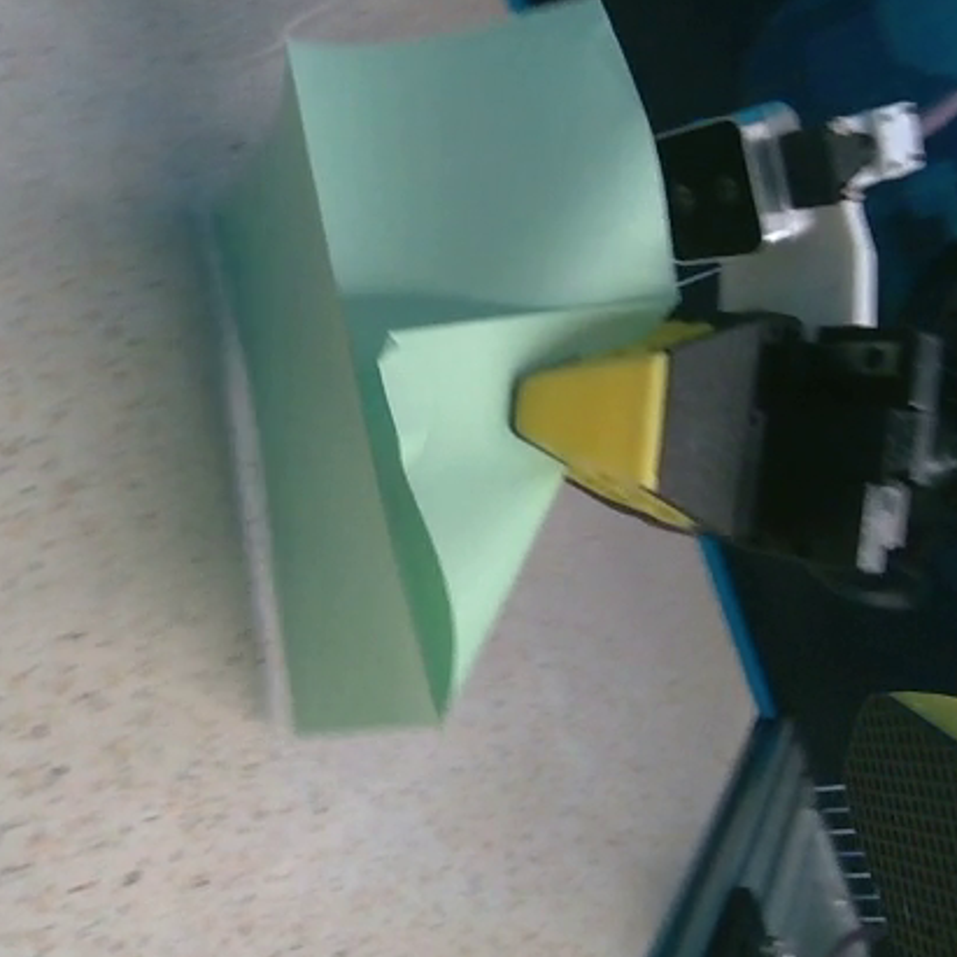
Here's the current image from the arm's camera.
1. Are the gripper fingertips closer than 7 cm to the sheet at (420, 243)? (yes/no)
No.
